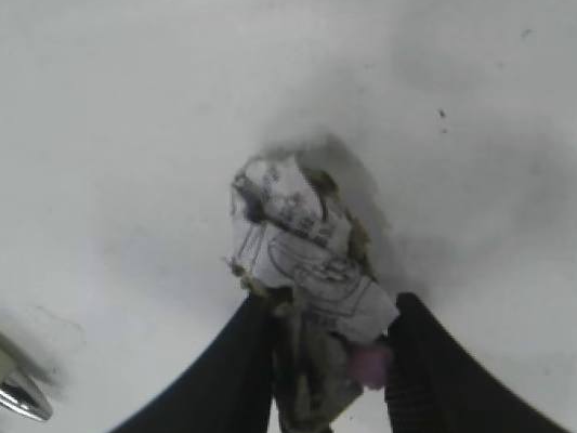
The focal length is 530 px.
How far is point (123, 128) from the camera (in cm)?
11.6
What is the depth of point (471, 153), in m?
0.109
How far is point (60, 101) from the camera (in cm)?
11.6
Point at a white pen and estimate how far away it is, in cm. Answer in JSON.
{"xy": [8, 386], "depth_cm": 14.2}
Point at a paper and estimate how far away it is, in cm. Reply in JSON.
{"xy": [291, 233], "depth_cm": 9.9}
